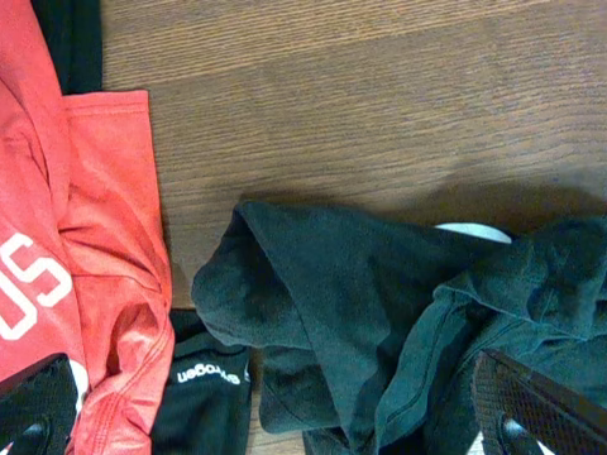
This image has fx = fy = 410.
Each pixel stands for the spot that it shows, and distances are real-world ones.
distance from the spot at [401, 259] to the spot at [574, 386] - 6.0 inches.
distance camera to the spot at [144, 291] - 11.0 inches.
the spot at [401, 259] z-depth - 10.3 inches.
